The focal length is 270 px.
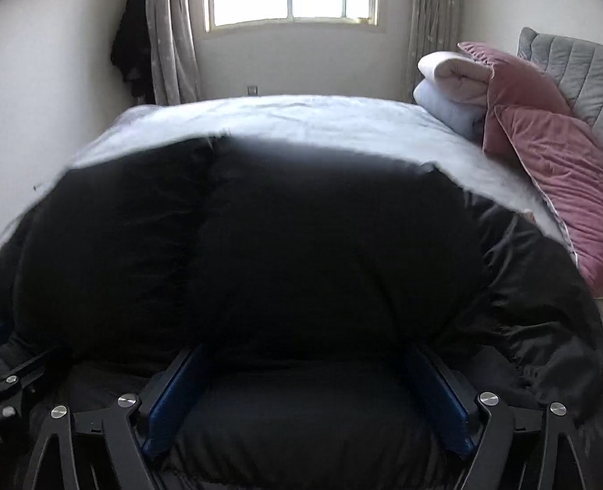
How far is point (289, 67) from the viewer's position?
193.5 cm

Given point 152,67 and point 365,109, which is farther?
point 152,67

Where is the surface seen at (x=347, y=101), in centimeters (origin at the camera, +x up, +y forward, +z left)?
(63.5, 108.3, -19.8)

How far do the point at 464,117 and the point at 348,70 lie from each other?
1.510 meters

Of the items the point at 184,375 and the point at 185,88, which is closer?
the point at 184,375

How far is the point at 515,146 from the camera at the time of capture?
0.601 metres

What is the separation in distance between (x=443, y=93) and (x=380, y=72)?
139.0 centimetres

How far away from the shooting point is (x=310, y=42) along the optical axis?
70.17 inches

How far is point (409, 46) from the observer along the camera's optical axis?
168.7 centimetres

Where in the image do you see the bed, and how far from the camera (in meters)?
[286, 119], 0.859 meters

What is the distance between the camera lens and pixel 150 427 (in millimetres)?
60

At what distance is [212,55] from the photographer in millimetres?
1810

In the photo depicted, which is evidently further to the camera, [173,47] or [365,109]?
[173,47]

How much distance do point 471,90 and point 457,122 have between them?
15.4 centimetres

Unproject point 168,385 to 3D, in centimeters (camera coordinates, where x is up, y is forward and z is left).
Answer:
(-4.9, 8.1, 4.8)

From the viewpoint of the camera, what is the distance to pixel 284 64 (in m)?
1.916

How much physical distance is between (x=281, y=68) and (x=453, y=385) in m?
2.415

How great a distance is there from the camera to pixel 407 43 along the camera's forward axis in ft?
5.613
